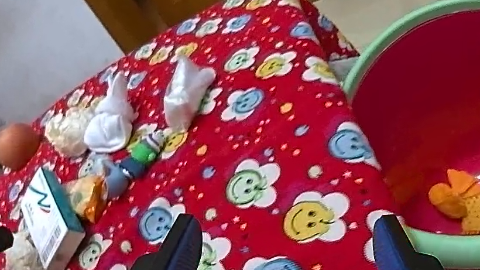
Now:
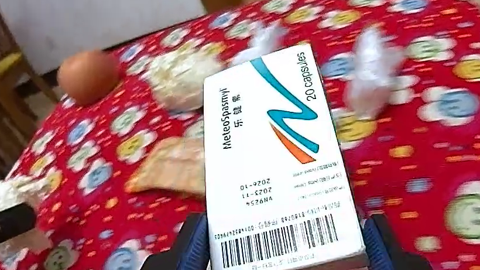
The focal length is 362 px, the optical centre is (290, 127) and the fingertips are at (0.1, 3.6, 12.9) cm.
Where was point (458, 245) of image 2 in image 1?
[233, 210]
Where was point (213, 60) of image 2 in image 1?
[88, 112]
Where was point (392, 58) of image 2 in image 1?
[199, 78]
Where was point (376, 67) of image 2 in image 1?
[179, 90]
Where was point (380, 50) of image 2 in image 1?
[186, 75]
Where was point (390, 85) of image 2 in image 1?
[186, 102]
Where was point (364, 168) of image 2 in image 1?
[176, 169]
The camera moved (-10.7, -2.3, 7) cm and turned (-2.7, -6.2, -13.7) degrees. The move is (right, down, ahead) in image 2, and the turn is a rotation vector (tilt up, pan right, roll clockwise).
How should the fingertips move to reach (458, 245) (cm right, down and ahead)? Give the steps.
Same point in image 1: (233, 210)
Lens distortion: too large to triangulate
Depth ≈ 15.9 cm
Right of the camera ≈ 8.3 cm
Down from the camera ≈ 5.8 cm
Offset = (right, down, depth) - fingertips = (8.3, 5.8, 15.9) - (0.1, 3.6, 12.9) = (8.2, 2.2, 3.0) cm
Between the fingers? no
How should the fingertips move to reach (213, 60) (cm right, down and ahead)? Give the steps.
Same point in image 1: (88, 112)
Lens distortion: too large to triangulate
Depth ≈ 29.8 cm
Right of the camera ≈ -6.6 cm
Down from the camera ≈ -5.7 cm
Offset = (right, down, depth) - fingertips = (-6.6, -5.7, 29.8) - (0.1, 3.6, 12.9) = (-6.7, -9.3, 16.9) cm
Between the fingers? no
